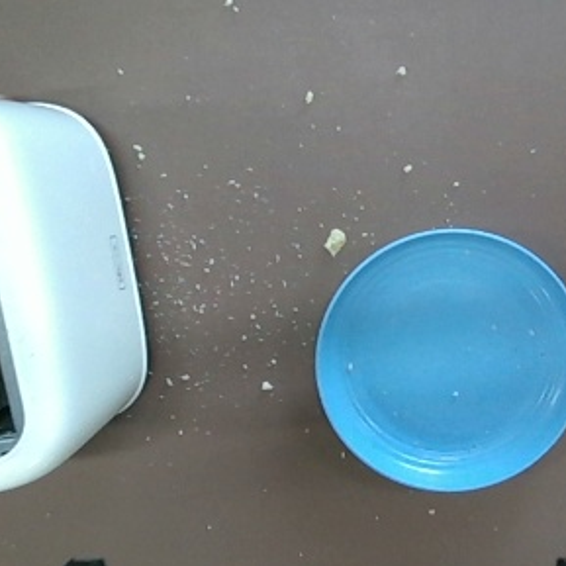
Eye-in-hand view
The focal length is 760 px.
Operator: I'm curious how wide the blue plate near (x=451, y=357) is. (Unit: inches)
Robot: Best guess: 7.7 in.
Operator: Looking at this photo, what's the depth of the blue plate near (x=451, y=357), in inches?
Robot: About 22.5 in from the camera.
